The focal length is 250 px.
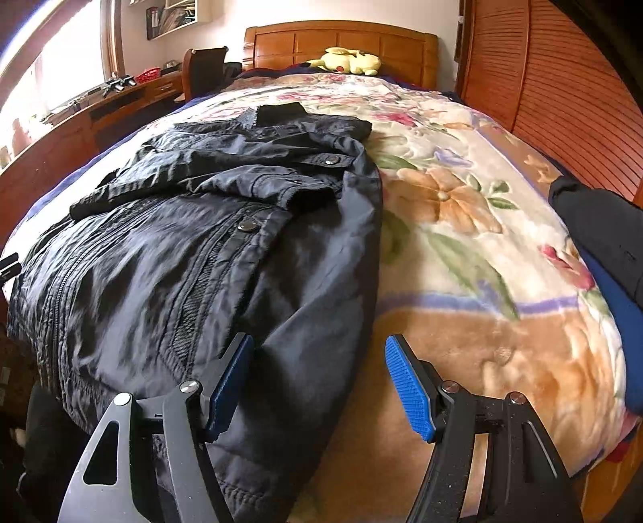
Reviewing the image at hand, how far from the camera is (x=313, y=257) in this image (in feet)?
0.627

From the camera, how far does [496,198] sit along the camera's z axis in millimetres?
260

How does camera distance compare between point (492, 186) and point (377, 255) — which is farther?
point (492, 186)

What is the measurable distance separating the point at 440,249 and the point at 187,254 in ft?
0.710

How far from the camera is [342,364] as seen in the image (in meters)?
0.125

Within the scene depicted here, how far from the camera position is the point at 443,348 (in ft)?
0.490

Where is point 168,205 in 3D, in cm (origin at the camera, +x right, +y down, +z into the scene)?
(-16.0, -7.3, 22.4)

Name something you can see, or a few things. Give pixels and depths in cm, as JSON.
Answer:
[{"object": "blanket", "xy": [462, 262], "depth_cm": 19.9}]

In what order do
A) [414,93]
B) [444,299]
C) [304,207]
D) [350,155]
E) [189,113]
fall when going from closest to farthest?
[444,299] → [304,207] → [350,155] → [189,113] → [414,93]

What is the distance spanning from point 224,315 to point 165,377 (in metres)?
0.055

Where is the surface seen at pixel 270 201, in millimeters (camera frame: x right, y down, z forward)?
(-45, -69, 225)

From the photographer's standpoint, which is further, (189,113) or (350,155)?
(189,113)

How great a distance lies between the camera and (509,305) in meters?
0.168

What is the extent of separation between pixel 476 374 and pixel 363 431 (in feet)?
0.284

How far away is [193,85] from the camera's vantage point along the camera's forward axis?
0.937 m

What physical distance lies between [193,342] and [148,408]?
73mm

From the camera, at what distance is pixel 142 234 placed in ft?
0.623

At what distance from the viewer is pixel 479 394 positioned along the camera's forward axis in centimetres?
12.5
